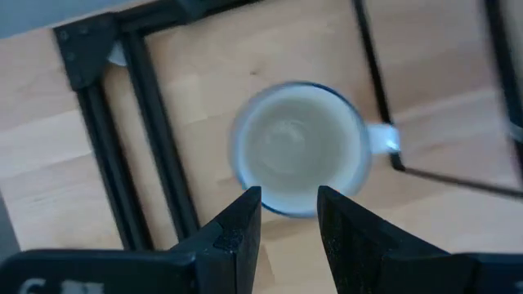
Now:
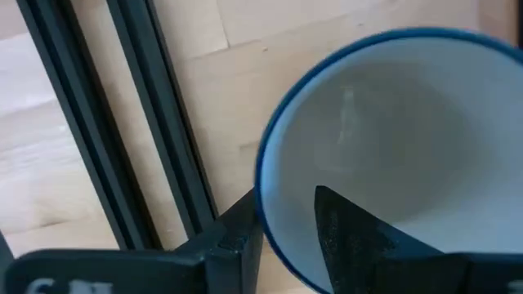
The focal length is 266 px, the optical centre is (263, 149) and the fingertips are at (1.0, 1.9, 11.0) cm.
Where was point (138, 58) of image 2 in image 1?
[150, 121]
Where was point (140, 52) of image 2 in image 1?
[151, 117]
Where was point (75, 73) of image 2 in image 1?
[105, 136]
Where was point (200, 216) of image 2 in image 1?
[190, 233]
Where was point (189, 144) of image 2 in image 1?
[183, 181]
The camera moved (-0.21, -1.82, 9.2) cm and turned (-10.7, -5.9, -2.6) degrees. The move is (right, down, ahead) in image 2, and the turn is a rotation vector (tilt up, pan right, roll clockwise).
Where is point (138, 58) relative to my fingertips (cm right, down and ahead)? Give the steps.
Match in image 1: (150, 121)
Lens distortion: small
Without the rotation = (150, 121) rotated by (10.7, 5.9, 2.6) degrees = (180, 67)
Parallax in x = 180 - 138 = 42 px
Pixels from centre = 180 - 263 = -83 px
Depth = (focal length * move right - pixels from centre * move ahead) / parallax = (266 * (-0.21) - (-83) * 9.2) / 42 = (-55.86 - (-763.6)) / 42 = 707.74 / 42 = 16.9 cm
Right of the camera ~ -8.1 cm
Down from the camera ~ -5.9 cm
From the fingertips = (right, down, depth) - fingertips = (-8.1, -5.9, 16.9) - (1.0, 1.9, 11.0) = (-9.1, -7.8, 5.9) cm
Is that point where the fingertips would close? no
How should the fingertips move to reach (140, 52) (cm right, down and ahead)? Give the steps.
Match in image 1: (151, 117)
Lens distortion: small
Without the rotation = (151, 117) rotated by (10.7, 5.9, 2.6) degrees = (181, 62)
Parallax in x = 181 - 140 = 41 px
Pixels from centre = 181 - 263 = -82 px
Depth = (focal length * move right - pixels from centre * move ahead) / parallax = (266 * (-0.21) - (-82) * 9.2) / 41 = (-55.86 - (-754.4)) / 41 = 698.54 / 41 = 17.0 cm
Right of the camera ~ -8.0 cm
Down from the camera ~ -6.3 cm
From the fingertips = (right, down, depth) - fingertips = (-8.0, -6.3, 17.0) - (1.0, 1.9, 11.0) = (-9.0, -8.2, 6.0) cm
Is that point where the fingertips would close? no
